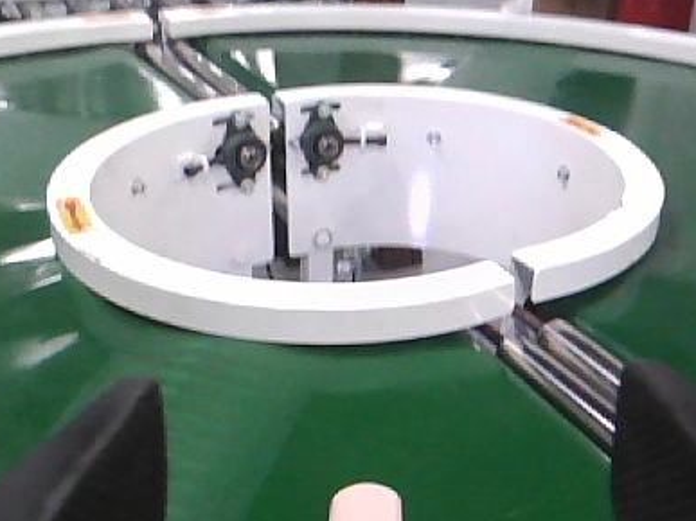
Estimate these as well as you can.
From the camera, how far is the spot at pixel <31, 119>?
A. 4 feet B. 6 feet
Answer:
A.
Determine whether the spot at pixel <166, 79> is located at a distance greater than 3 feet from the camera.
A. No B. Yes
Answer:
B.
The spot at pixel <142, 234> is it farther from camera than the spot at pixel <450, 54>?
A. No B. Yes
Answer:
A.
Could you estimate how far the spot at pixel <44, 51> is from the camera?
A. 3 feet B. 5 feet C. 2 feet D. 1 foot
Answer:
B.
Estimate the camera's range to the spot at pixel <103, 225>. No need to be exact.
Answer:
3 feet
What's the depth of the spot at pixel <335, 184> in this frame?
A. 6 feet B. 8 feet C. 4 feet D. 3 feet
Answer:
C.
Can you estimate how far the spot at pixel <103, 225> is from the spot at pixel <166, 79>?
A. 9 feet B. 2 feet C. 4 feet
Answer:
B.
